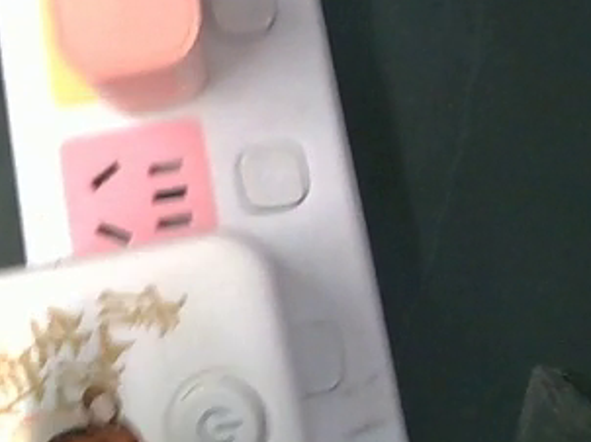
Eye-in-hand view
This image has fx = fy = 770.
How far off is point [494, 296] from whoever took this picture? 8.2 inches
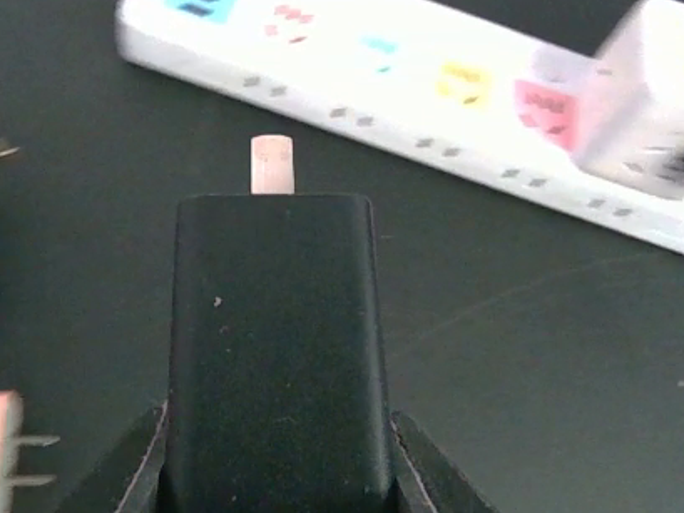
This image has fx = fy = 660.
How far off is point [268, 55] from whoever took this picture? 11.3 inches
